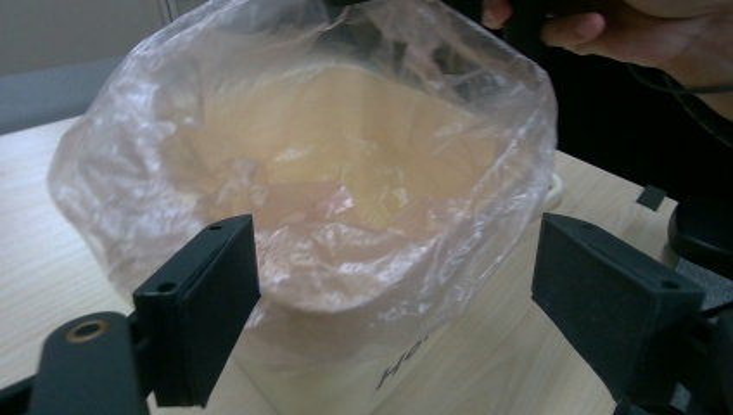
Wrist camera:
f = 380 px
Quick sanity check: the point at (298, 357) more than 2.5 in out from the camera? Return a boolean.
true
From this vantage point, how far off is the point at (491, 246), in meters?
Depth: 0.148 m.
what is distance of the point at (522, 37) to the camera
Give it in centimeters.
Approximately 24.4 cm.
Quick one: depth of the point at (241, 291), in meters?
About 0.089 m from the camera.
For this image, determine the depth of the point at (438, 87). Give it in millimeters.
About 230 mm from the camera.
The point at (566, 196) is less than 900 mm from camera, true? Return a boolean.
true
